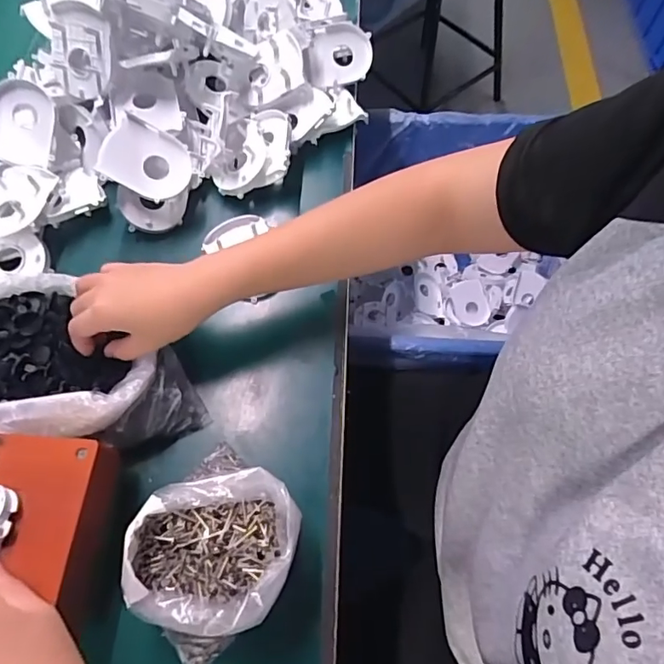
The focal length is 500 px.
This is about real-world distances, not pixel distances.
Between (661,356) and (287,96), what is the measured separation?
43.5cm

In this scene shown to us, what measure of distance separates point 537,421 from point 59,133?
52.2cm

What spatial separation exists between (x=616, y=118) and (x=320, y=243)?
0.703ft

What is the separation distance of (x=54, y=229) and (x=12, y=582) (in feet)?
1.09

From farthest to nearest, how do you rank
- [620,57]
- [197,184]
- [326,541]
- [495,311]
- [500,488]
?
[620,57] > [495,311] > [197,184] > [326,541] > [500,488]

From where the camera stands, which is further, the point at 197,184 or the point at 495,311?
the point at 495,311

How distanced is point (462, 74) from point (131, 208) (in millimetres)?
1170

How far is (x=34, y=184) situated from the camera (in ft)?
1.55

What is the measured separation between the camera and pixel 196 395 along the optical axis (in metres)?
0.43

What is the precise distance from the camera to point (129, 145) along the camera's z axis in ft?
1.54

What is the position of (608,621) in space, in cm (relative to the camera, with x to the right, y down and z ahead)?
(12.7, 13.3, 23.2)

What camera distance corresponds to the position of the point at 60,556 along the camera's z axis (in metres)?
0.32

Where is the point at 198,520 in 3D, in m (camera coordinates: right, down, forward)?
(-0.093, 0.131, 0.351)

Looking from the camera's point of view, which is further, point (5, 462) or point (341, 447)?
point (341, 447)

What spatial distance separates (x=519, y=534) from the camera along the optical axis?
1.105 feet

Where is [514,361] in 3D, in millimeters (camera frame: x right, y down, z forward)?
(116, 19, 319)

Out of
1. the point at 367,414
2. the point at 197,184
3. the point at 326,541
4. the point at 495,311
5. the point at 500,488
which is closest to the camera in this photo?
the point at 500,488

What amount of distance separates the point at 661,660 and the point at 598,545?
0.05m

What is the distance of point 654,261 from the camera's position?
0.819 ft

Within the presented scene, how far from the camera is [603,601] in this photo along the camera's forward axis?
0.24 metres

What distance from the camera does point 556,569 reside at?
264 mm

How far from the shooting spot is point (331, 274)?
41.8 centimetres

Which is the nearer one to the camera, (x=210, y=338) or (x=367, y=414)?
(x=210, y=338)
